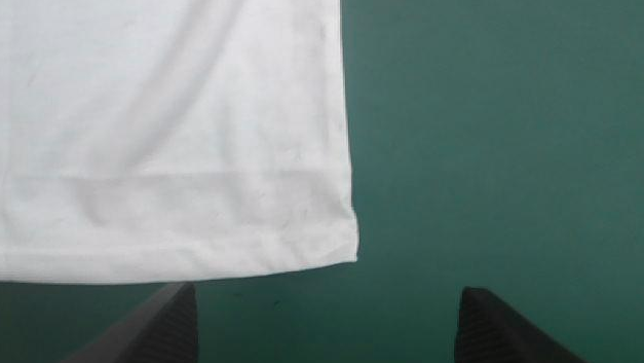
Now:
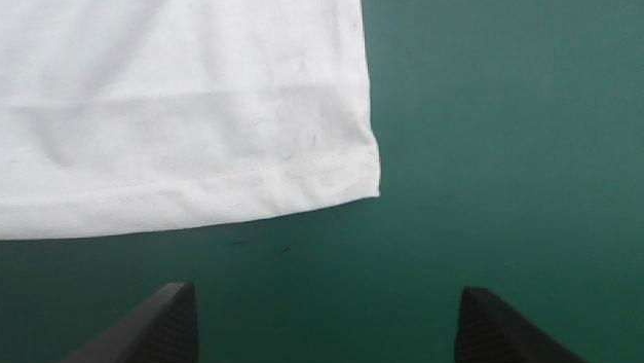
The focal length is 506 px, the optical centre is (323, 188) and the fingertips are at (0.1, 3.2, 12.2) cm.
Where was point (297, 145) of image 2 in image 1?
[291, 217]
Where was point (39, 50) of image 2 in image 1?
[89, 134]
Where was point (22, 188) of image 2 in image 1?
[63, 242]
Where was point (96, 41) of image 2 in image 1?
[136, 130]
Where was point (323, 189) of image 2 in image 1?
[310, 253]
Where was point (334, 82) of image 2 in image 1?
[322, 169]
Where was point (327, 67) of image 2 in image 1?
[317, 157]
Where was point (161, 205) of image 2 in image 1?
[177, 259]
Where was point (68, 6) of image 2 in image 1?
[116, 102]
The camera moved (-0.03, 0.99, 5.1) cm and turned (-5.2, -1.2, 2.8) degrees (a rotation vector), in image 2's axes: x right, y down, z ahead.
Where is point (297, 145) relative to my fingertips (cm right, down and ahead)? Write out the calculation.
In image 1: (291, 217)
Lens distortion: small
Without the rotation = (291, 217) rotated by (5.2, 1.2, -2.8) degrees = (302, 172)
Shift in y = 172 - 145 = 27 px
Pixels from centre = 172 - 188 = -16 px
Depth = (focal length * move down - pixels from centre * move ahead) / shift = (506 * 0.99 - (-16) * 5.1) / 27 = (500.94 - (-81.6)) / 27 = 582.54 / 27 = 21.6 cm
Right of the camera = (x - centre x) * depth / focal length = (297 - 323) * 21.6 / 506 = -1.1 cm
Down from the camera = (y - centre y) * depth / focal length = (145 - 188) * 21.6 / 506 = -1.8 cm
Offset = (right, down, depth) - fingertips = (-1.1, -1.8, 21.6) - (0.1, 3.2, 12.2) = (-1.2, -5.0, 9.4) cm
Would the fingertips close on that exact spot? no
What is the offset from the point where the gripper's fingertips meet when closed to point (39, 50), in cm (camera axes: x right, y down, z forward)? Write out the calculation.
In image 1: (89, 134)
Lens distortion: small
Without the rotation = (89, 134) rotated by (5.2, 1.2, -2.8) degrees = (95, 99)
Shift in x = 95 - 39 = 56 px
Pixels from centre = 95 - 323 = -228 px
Depth = (focal length * move right - pixels from centre * move ahead) / shift = (506 * (-0.03) - (-228) * 5.1) / 56 = (-15.18 - (-1162.8)) / 56 = 1147.62 / 56 = 20.5 cm
Right of the camera ~ -11.4 cm
Down from the camera ~ -5.5 cm
Offset = (right, down, depth) - fingertips = (-11.4, -5.5, 20.5) - (0.1, 3.2, 12.2) = (-11.5, -8.7, 8.3) cm
Would the fingertips close on that exact spot? no
